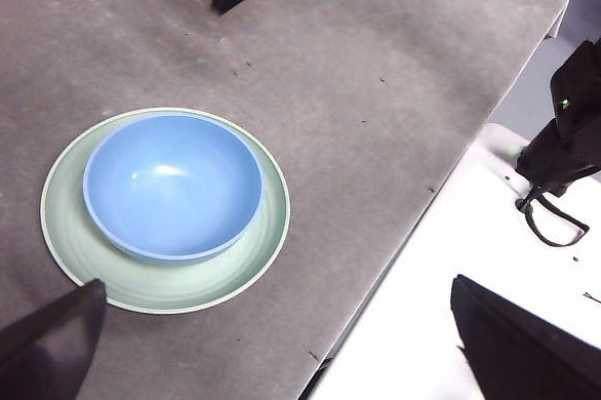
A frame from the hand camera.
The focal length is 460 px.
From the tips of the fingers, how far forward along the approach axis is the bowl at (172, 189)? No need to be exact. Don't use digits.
two hundred eighty millimetres
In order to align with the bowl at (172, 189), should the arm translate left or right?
left
